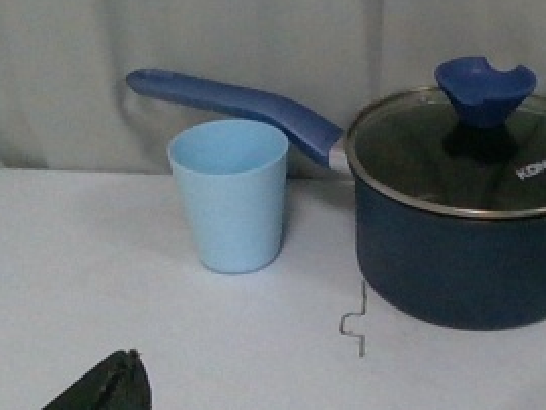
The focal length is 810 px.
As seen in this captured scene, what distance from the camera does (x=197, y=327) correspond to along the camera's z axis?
51.4cm

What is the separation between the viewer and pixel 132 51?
0.597m

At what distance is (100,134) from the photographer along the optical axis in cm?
64.5

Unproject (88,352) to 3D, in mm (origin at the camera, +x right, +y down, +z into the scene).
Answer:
(-108, 87, 502)

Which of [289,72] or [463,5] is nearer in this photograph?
[463,5]

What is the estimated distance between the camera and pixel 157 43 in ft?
1.936

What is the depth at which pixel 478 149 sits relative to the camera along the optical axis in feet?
1.600

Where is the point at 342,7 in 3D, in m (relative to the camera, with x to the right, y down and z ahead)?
(0.047, -0.133, 0.543)

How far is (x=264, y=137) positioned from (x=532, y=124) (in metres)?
0.178

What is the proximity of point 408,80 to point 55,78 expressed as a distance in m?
0.255

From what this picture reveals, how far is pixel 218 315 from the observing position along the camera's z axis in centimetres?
52.2

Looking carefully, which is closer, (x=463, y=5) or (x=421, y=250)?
(x=421, y=250)

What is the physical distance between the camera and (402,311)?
0.512 meters

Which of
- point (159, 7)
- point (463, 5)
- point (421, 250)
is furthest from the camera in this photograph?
point (159, 7)

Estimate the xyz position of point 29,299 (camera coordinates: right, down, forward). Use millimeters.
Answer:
(-155, 61, 551)

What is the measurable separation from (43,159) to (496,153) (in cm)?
37.6

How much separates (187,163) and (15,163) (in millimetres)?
209

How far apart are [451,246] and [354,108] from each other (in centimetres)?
16.7

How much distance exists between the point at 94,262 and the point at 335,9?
0.788 ft

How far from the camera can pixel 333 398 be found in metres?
0.452

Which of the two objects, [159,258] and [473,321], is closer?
[473,321]

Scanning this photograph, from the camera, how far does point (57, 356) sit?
1.650 feet

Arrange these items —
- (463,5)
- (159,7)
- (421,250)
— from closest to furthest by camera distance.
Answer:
(421,250)
(463,5)
(159,7)
